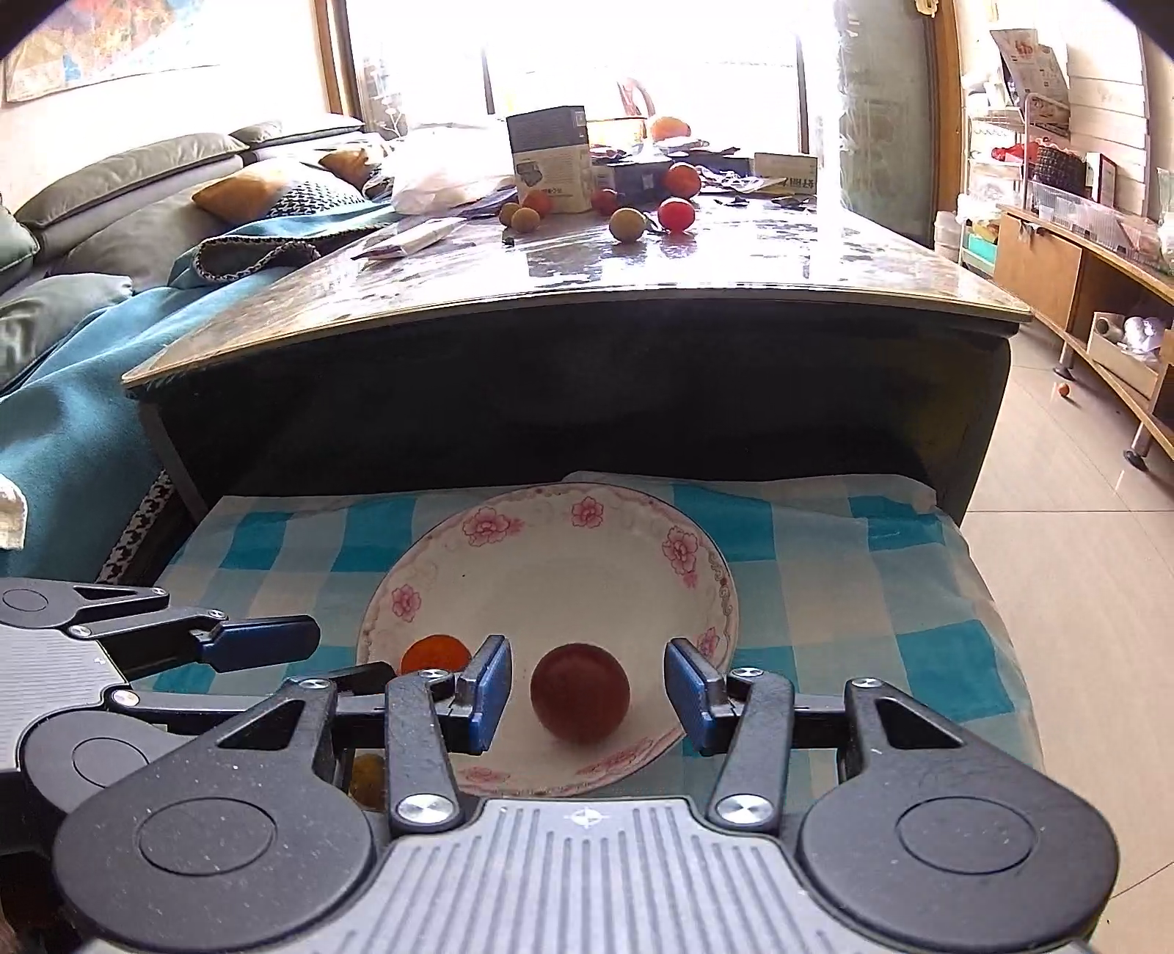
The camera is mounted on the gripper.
Say the depth of the flowered plate.
A. 154 millimetres
B. 95 millimetres
C. 250 millimetres
D. 59 millimetres
C. 250 millimetres
Not the length, the width: how wide is the dark red fruit?
A. 94 millimetres
B. 43 millimetres
C. 63 millimetres
D. 140 millimetres
B. 43 millimetres
which of the dark table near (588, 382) and the box does the camera see from farther away
A. the box
B. the dark table
A. the box
Along the viewing direction, how far away is the blue-checked cloth?
A. 258 millimetres
B. 1482 millimetres
C. 462 millimetres
D. 827 millimetres
A. 258 millimetres
